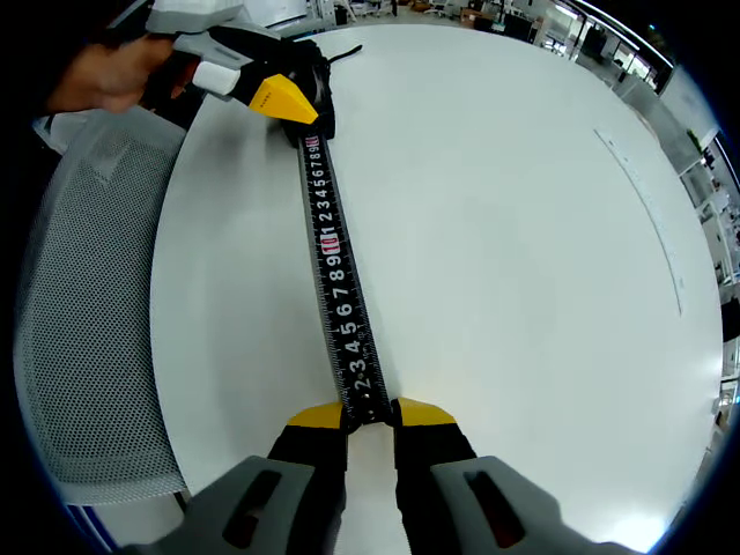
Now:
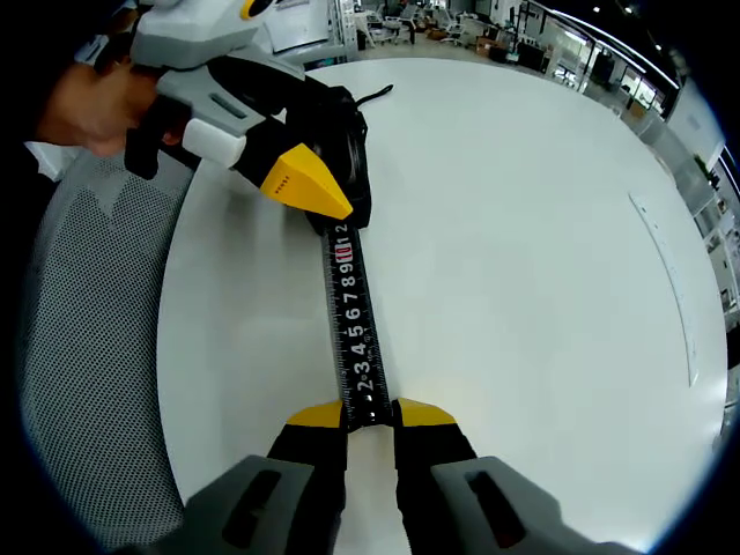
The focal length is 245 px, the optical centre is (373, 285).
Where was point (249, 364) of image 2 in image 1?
[232, 250]
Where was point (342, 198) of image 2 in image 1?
[310, 107]
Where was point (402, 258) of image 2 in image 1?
[362, 155]
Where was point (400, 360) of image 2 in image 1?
[360, 225]
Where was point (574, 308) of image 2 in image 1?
[528, 195]
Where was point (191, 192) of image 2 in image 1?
[185, 144]
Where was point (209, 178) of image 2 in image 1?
[202, 129]
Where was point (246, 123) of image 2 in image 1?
[241, 62]
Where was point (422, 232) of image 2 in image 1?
[379, 138]
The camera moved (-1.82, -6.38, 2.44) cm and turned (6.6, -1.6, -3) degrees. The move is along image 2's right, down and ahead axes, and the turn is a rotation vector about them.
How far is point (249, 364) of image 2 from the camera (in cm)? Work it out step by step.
Match in image 1: (232, 250)
Lens distortion: too large to triangulate
Estimated depth ≈ 13.8 cm
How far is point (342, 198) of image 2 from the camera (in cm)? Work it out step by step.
Match in image 1: (310, 107)
Lens distortion: too large to triangulate
Estimated depth ≈ 12.3 cm
